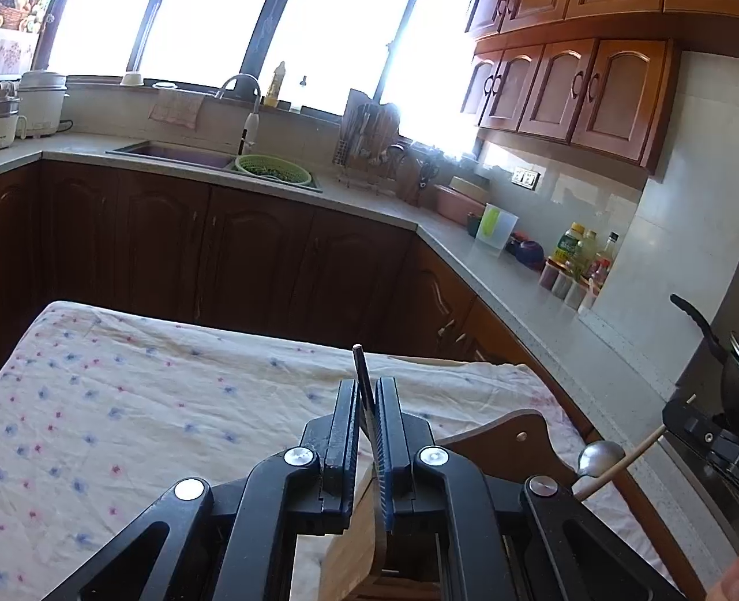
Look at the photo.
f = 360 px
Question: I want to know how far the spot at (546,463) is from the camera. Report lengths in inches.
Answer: Close to 7.1 in.

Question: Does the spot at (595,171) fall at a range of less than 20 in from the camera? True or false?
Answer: false

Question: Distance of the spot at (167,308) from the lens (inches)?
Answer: That's 46.4 in.

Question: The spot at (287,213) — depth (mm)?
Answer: The depth is 1126 mm.

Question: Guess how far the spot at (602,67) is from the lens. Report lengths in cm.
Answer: Somewhere near 75.5 cm.

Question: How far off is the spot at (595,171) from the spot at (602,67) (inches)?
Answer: roughly 16.6 in

